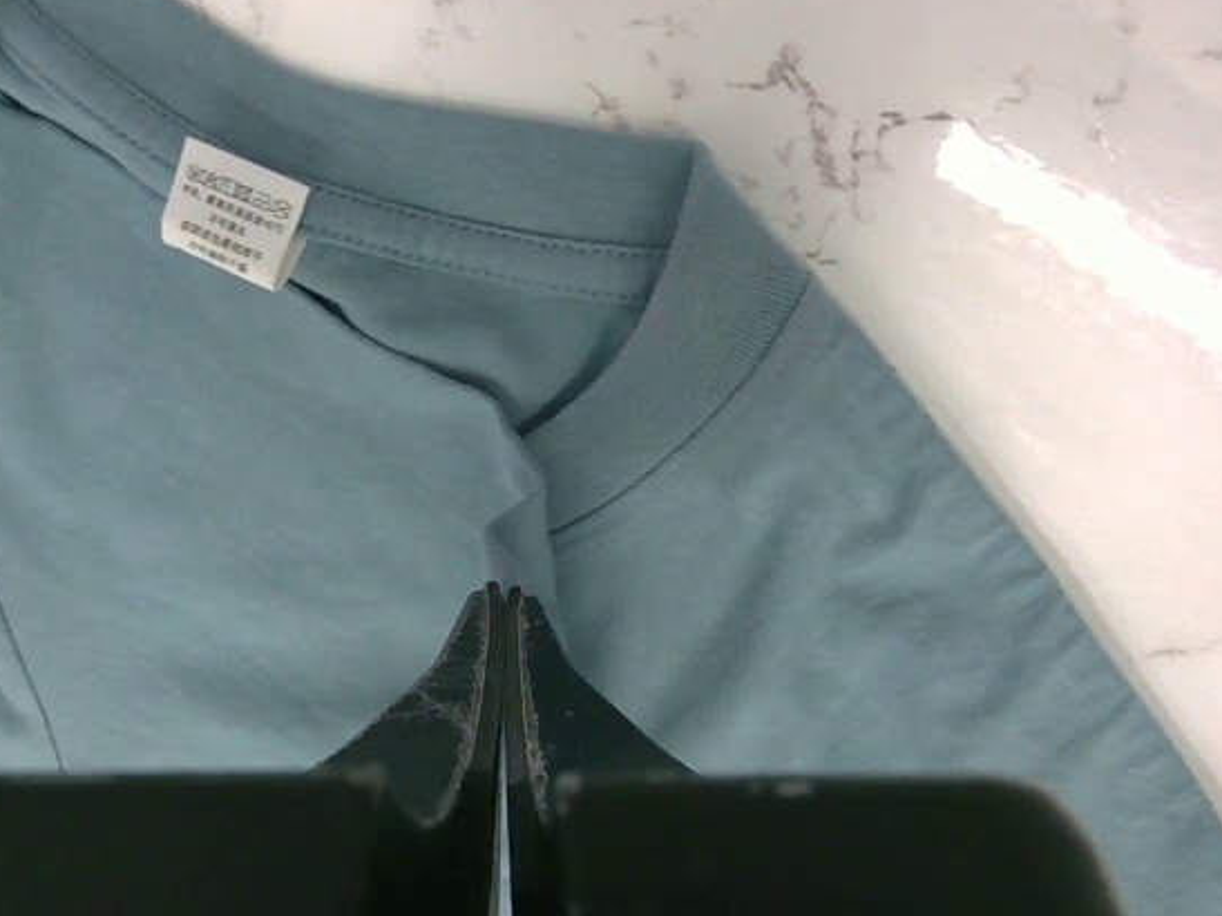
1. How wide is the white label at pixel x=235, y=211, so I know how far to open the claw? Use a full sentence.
The real width of the white label at pixel x=235, y=211 is roughly 2.6 cm.
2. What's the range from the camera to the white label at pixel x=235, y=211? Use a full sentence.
The estimated depth of the white label at pixel x=235, y=211 from the camera is 16.0 cm.
